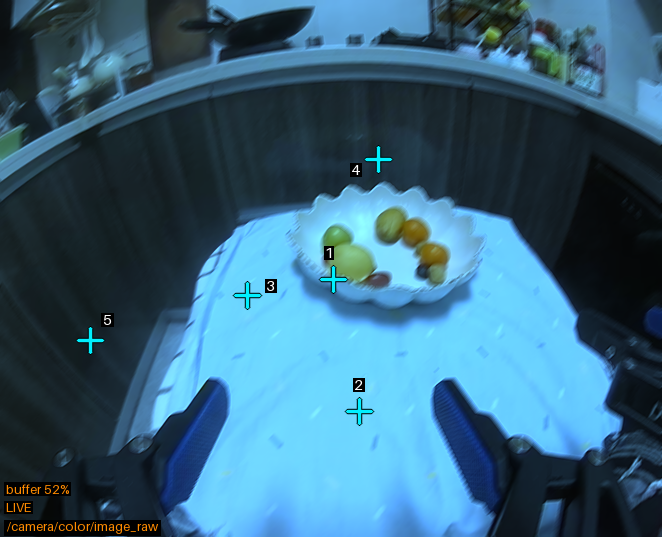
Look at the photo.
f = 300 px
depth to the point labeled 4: 689 mm
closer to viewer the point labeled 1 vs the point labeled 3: The point labeled 1
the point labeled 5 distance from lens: 592 mm
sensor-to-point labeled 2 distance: 280 mm
